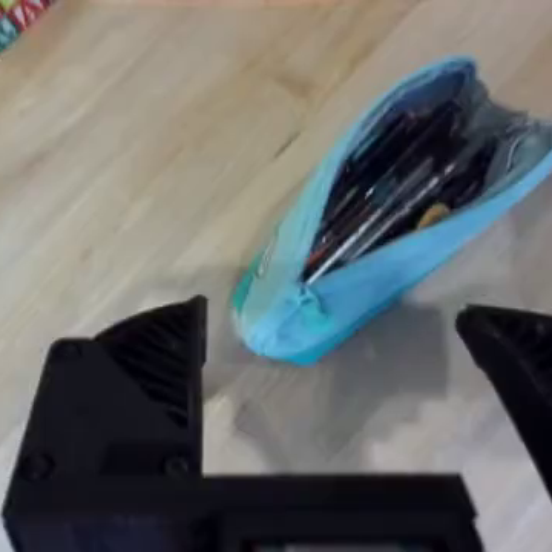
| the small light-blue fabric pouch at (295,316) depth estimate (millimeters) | 334 |
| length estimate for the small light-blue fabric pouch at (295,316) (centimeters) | 22.8 |
